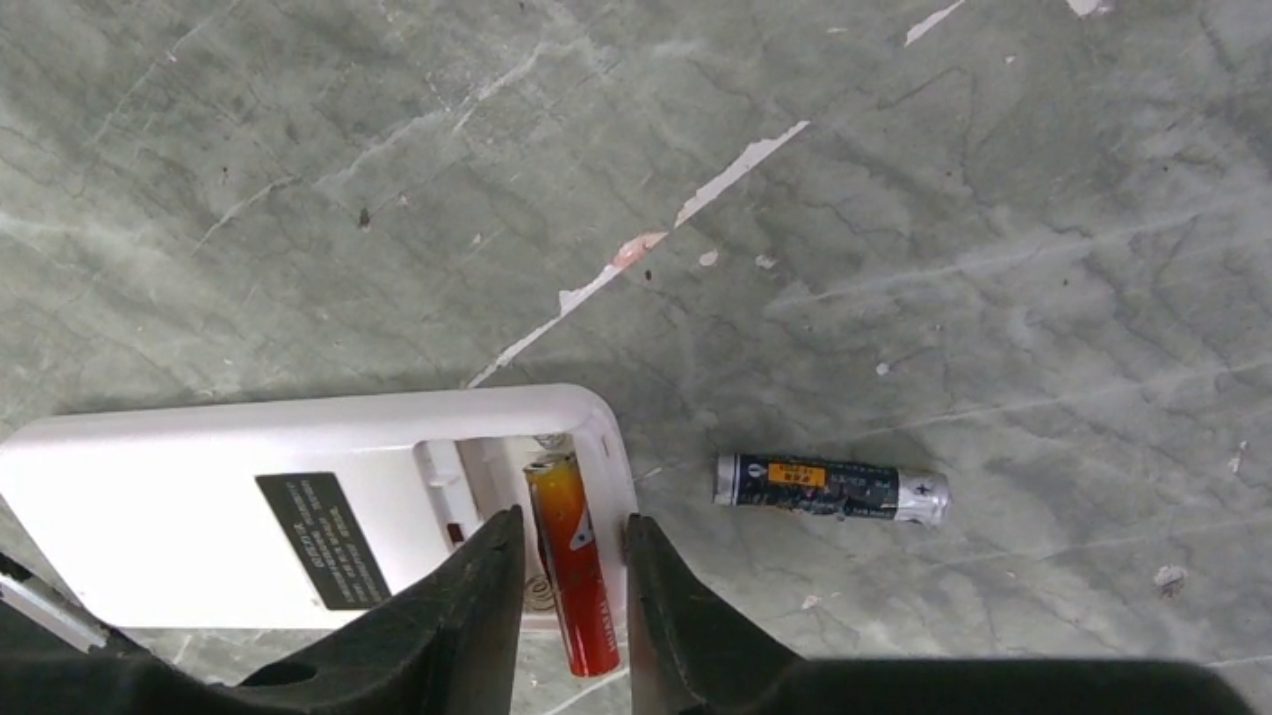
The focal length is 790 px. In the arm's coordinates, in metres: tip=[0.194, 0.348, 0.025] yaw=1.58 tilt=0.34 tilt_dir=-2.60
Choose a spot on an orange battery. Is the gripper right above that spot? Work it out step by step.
Orange battery: at (558, 501)
Where the gripper would land: (572, 527)
Error right in the picture ~ -0.002 m
Error up in the picture ~ 0.008 m
Picture right, in the arm's axes = (cos(yaw), sin(yaw)) = (cos(1.58), sin(1.58)) = (-0.009, 1.000)
Picture up, in the arm's axes = (-sin(yaw), cos(yaw)) = (-1.000, -0.009)
Move = error right * picture right + error up * picture up = -0.002 * (-0.009, 1.000) + 0.008 * (-1.000, -0.009) = (-0.008, -0.002) m
New position = tip + move = (0.194, 0.348) + (-0.008, -0.002) = (0.186, 0.346) m
Length of the move = sqrt((-0.008)**2 + (-0.002)**2) = 0.008 m
Lined up (within 0.02 m)? 0.008 < 0.02, so yes
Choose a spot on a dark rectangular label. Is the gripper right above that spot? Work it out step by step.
Dark rectangular label: at (304, 495)
Where the gripper would land: (572, 527)
Error right in the picture ~ -0.051 m
Error up in the picture ~ 0.005 m
Picture right, in the arm's axes = (cos(yaw), sin(yaw)) = (cos(1.58), sin(1.58)) = (-0.009, 1.000)
Picture up, in the arm's axes = (-sin(yaw), cos(yaw)) = (-1.000, -0.009)
Move = error right * picture right + error up * picture up = -0.051 * (-0.009, 1.000) + 0.005 * (-1.000, -0.009) = (-0.005, -0.051) m
New position = tip + move = (0.194, 0.348) + (-0.005, -0.051) = (0.189, 0.297) m
Length of the move = sqrt((-0.005)**2 + (-0.051)**2) = 0.051 m
Lined up (within 0.02 m)? 0.051 >= 0.02, so no
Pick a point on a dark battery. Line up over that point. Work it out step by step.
Dark battery: at (809, 486)
Where the gripper would land: (572, 527)
Error right in the picture ~ 0.043 m
Error up in the picture ~ 0.011 m
Picture right, in the arm's axes = (cos(yaw), sin(yaw)) = (cos(1.58), sin(1.58)) = (-0.009, 1.000)
Picture up, in the arm's axes = (-sin(yaw), cos(yaw)) = (-1.000, -0.009)
Move = error right * picture right + error up * picture up = 0.043 * (-0.009, 1.000) + 0.011 * (-1.000, -0.009) = (-0.011, 0.043) m
New position = tip + move = (0.194, 0.348) + (-0.011, 0.043) = (0.183, 0.391) m
Length of the move = sqrt((-0.011)**2 + 0.043**2) = 0.044 m
Lined up already (within 0.02 m)? 0.044 >= 0.02, so no
